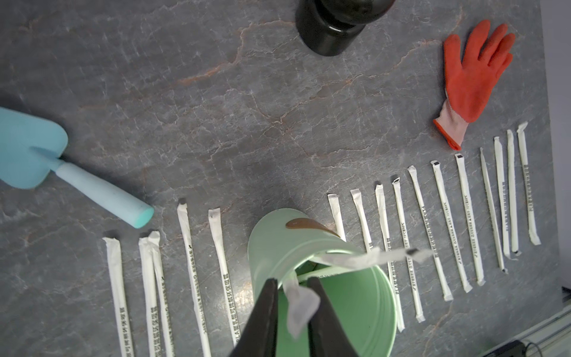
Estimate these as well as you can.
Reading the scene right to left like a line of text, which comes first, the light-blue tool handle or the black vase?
The black vase.

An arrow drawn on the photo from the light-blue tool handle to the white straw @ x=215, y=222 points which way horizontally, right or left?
Right.

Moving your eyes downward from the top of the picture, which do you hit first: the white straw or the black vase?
The black vase.

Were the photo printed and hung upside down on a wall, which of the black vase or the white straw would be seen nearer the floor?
The black vase.

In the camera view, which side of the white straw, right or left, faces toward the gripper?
Right.

